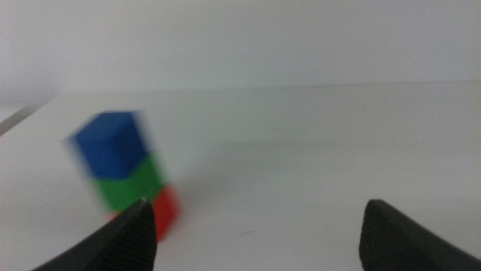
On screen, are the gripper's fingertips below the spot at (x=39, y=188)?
Yes.
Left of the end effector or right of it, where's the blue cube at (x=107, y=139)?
Left.
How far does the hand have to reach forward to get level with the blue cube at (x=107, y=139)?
195mm.
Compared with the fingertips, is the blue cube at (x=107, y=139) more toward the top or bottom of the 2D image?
Top.
